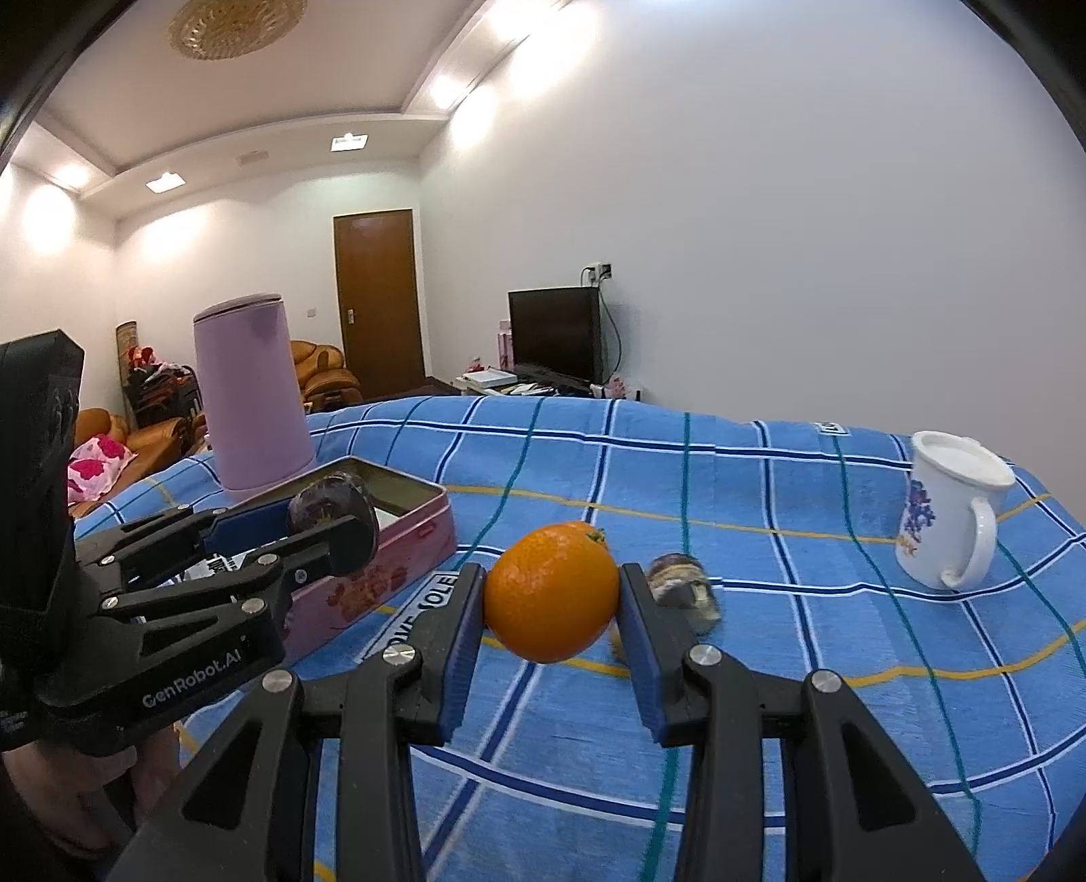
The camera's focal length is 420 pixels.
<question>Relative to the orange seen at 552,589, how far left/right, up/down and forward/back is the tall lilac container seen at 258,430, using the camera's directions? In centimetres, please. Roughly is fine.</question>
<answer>left: 33; up: 7; forward: 28</answer>
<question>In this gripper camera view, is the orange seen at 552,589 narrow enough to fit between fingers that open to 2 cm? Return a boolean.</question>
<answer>False</answer>
